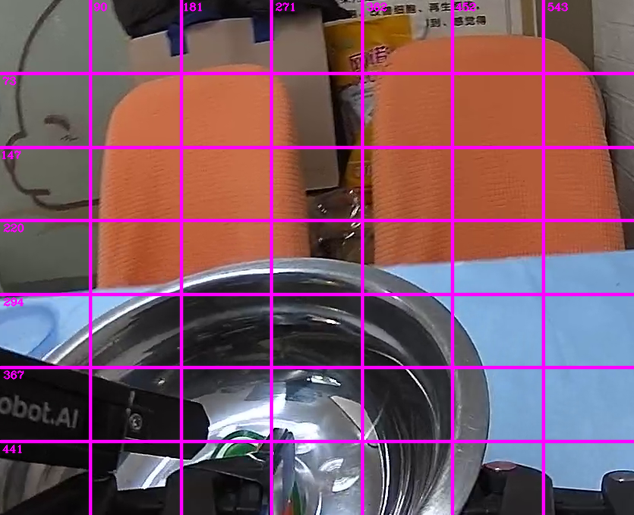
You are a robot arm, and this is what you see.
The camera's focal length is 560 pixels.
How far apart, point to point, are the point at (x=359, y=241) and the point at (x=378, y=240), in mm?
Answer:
About 235 mm, straight-line.
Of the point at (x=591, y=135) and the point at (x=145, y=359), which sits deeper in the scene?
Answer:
The point at (x=591, y=135) is farther.
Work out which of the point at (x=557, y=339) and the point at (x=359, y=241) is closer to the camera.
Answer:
the point at (x=557, y=339)
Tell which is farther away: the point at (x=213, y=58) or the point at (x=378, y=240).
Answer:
My answer is the point at (x=213, y=58).
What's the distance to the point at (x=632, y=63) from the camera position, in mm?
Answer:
The point at (x=632, y=63) sits about 919 mm away.
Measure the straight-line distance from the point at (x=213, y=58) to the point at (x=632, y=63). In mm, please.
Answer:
They're about 823 mm apart.
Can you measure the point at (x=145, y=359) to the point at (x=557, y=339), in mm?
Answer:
Looks like 247 mm.
